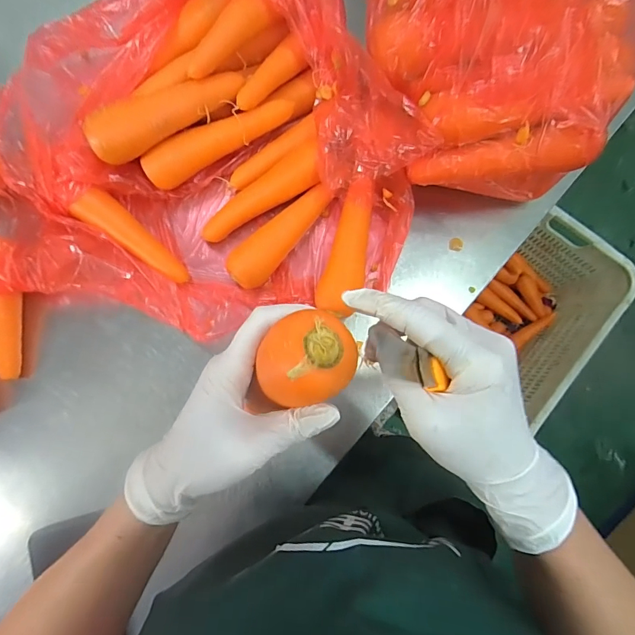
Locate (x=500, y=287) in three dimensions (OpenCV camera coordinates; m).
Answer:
(0.522, -0.085, 1.137)

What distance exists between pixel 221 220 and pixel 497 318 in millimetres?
973

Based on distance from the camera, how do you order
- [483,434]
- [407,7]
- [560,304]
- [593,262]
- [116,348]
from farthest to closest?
1. [560,304]
2. [593,262]
3. [116,348]
4. [407,7]
5. [483,434]

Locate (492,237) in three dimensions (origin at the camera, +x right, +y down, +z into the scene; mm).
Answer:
(205, -94, 465)

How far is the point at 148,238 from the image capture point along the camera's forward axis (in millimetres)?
466

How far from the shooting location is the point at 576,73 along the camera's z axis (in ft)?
1.078

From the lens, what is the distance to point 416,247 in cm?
46.5

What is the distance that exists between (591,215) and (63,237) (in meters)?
1.423

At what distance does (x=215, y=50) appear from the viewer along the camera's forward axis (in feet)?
1.337

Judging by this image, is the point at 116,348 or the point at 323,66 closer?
the point at 323,66

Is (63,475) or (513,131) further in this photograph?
(63,475)

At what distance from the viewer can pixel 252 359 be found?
0.231m

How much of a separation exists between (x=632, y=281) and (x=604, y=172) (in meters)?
0.537

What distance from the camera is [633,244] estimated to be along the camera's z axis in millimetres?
1177

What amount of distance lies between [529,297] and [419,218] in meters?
0.798

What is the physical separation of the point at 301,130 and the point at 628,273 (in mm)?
864

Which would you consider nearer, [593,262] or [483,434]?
[483,434]

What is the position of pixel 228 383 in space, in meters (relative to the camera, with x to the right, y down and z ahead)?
(-0.051, 0.038, 0.228)

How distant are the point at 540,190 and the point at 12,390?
64.2 centimetres

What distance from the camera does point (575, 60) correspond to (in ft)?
1.071

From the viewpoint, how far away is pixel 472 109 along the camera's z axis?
35.0 centimetres

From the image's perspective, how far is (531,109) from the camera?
346mm

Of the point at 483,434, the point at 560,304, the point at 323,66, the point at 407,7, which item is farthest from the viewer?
the point at 560,304
